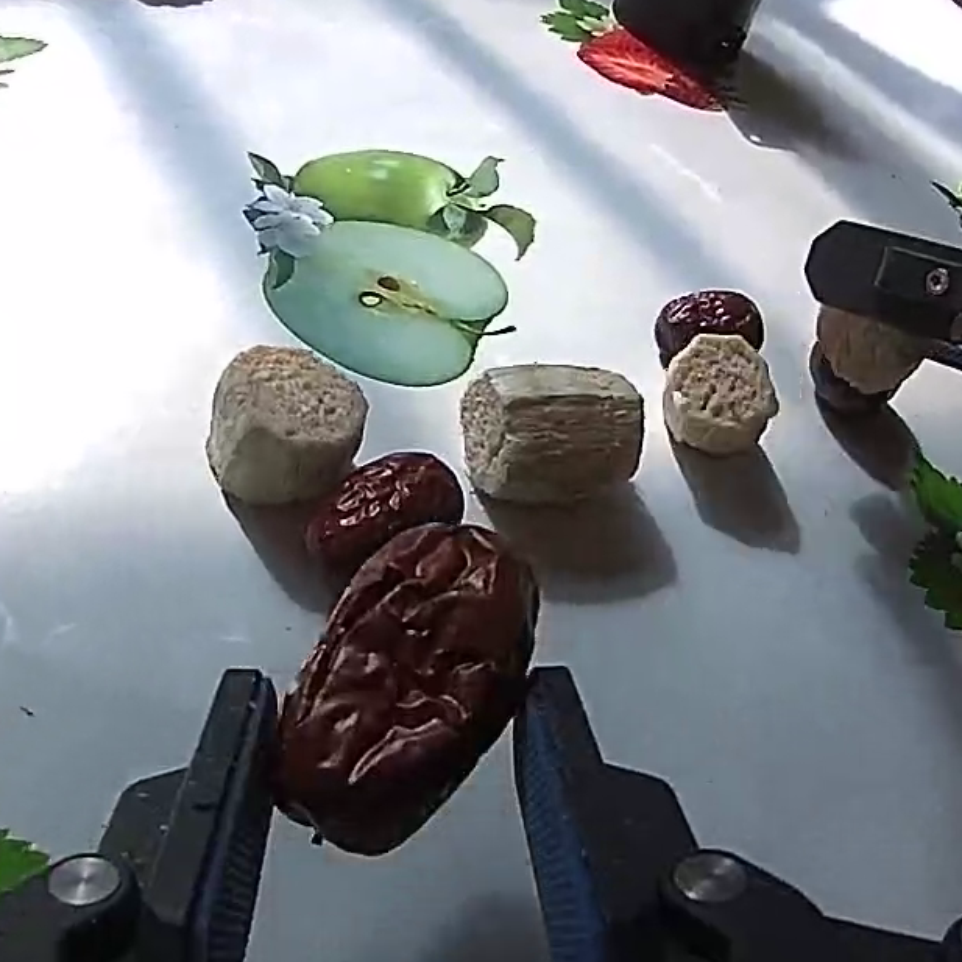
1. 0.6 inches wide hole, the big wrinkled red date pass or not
no
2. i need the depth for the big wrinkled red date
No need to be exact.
5 inches
